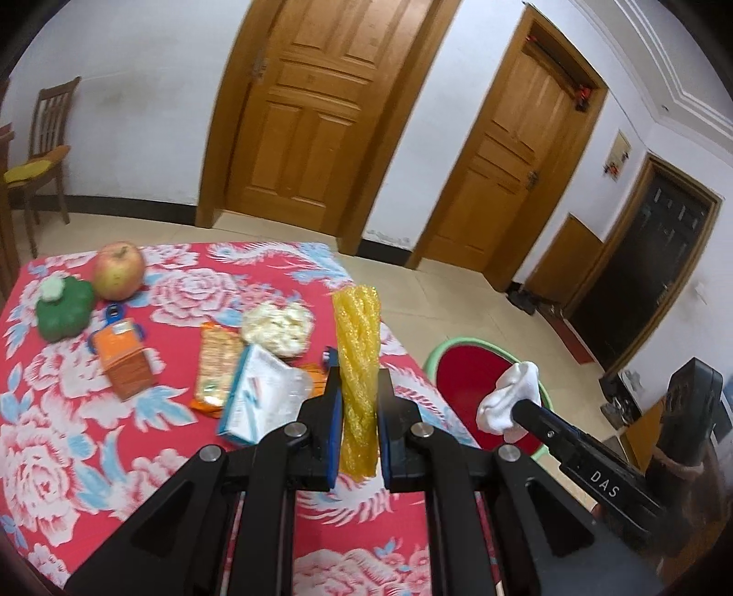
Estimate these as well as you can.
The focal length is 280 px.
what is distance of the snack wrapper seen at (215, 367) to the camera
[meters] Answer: 0.219m.
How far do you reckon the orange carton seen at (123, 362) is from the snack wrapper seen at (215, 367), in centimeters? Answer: 8.5cm.
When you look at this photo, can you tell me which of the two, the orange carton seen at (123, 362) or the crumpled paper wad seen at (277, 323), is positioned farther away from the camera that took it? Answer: The crumpled paper wad.
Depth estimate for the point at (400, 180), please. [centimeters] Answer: 144.9cm.
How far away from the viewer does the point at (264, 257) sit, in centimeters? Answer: 41.2cm.
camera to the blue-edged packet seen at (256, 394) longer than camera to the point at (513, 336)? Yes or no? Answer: No.
